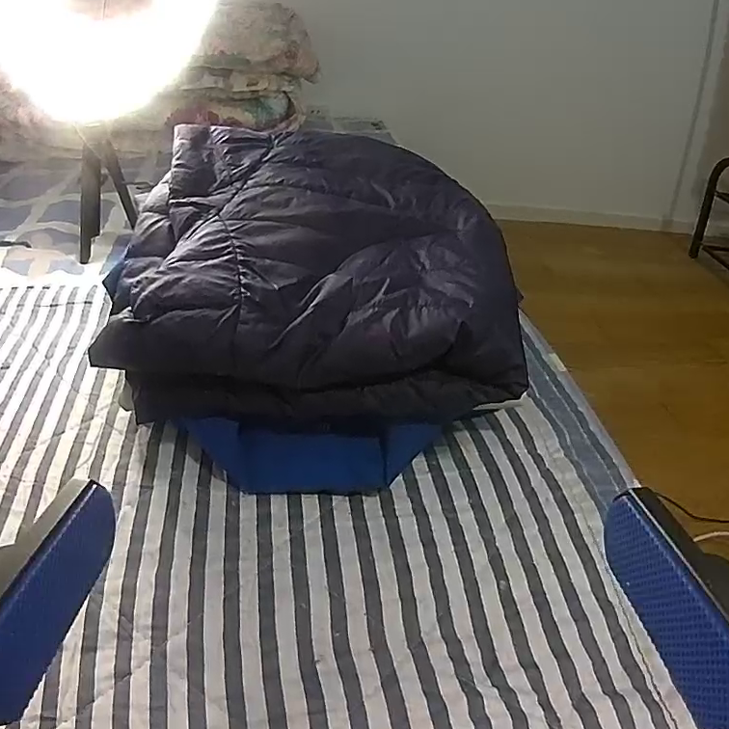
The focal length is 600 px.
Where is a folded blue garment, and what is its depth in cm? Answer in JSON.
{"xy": [312, 456], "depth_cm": 41.9}
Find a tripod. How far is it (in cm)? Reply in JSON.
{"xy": [90, 203], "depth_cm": 76.3}
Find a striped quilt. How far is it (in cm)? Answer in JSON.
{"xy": [255, 654], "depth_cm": 30.2}
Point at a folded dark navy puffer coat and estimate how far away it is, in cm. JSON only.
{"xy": [322, 287], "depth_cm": 40.4}
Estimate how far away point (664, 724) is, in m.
0.251
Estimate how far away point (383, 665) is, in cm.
29.9
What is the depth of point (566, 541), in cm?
37.5
